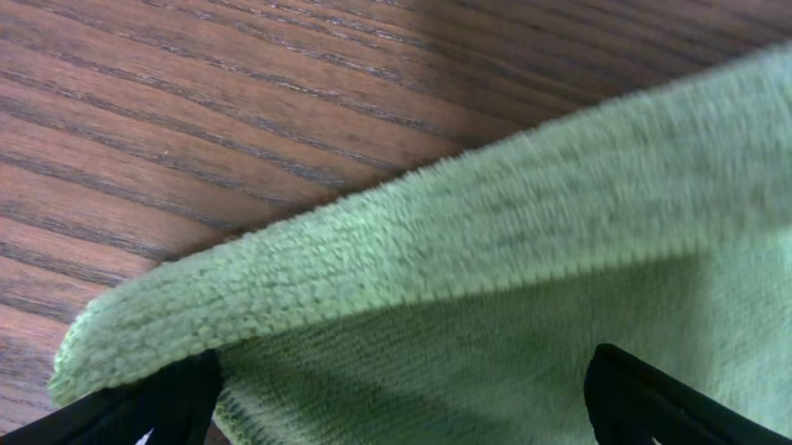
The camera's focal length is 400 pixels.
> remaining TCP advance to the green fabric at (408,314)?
10 mm.
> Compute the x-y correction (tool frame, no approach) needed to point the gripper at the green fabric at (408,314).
Right 3 mm, up 7 mm.
